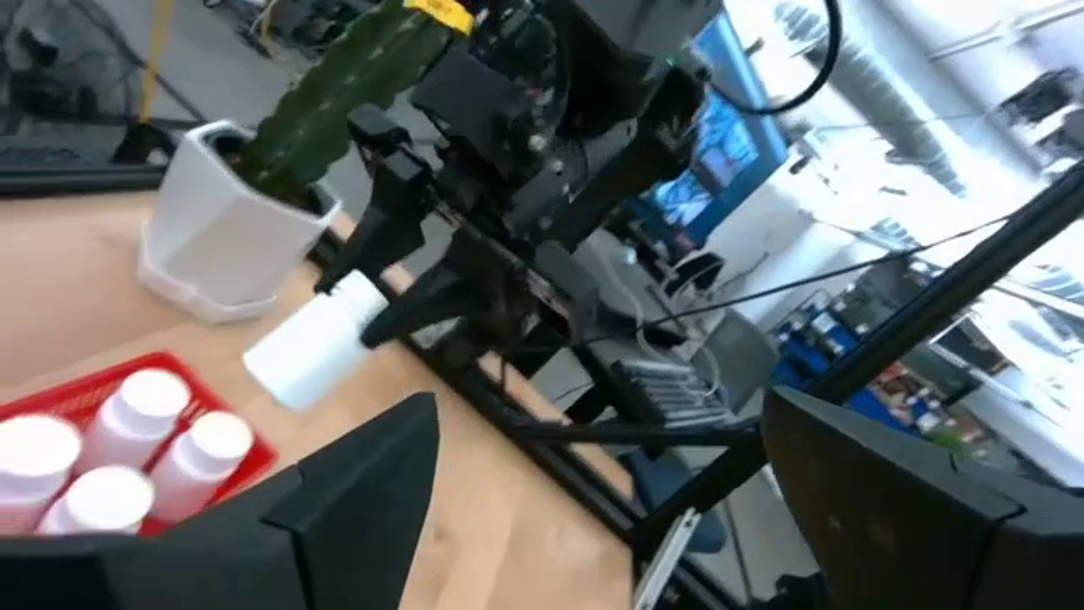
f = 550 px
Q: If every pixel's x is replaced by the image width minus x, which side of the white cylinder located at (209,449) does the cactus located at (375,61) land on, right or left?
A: Left
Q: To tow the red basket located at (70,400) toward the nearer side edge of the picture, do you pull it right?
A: No
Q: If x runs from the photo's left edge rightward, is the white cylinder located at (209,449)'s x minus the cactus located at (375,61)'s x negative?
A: Yes
